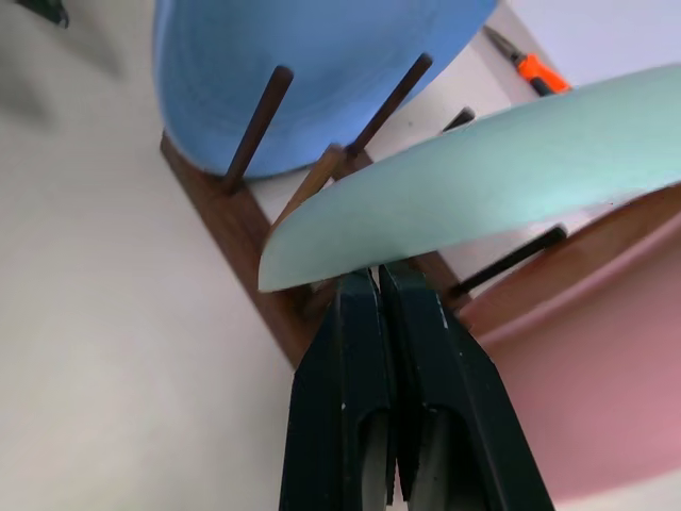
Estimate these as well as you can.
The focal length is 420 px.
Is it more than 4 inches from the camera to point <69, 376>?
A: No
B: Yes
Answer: B
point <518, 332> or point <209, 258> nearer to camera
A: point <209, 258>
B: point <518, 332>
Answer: B
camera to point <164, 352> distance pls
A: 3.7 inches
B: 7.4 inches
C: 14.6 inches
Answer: B
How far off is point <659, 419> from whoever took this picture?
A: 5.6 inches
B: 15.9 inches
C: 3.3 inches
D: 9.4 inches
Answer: C
